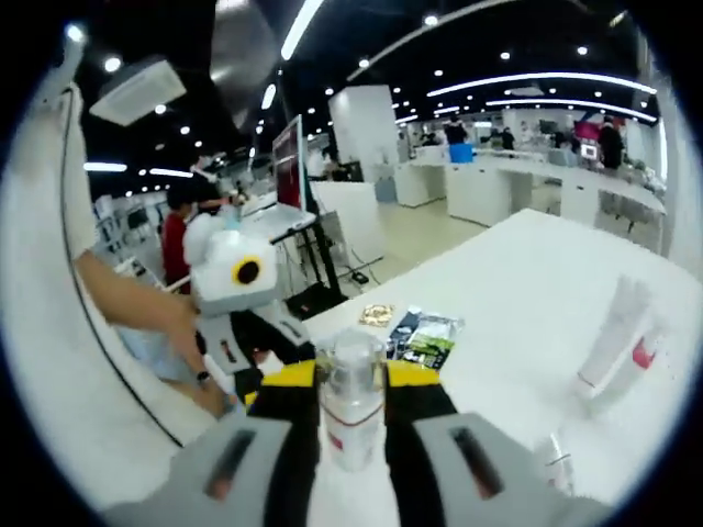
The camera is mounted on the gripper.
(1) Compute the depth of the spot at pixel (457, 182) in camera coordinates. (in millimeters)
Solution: 2505
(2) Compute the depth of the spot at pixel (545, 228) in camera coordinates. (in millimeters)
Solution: 595
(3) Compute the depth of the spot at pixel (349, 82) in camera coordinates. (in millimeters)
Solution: 3621
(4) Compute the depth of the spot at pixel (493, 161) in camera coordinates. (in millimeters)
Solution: 2430
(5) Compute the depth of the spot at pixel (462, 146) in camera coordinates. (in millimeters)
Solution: 2400
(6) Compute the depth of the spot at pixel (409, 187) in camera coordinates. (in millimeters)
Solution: 3477
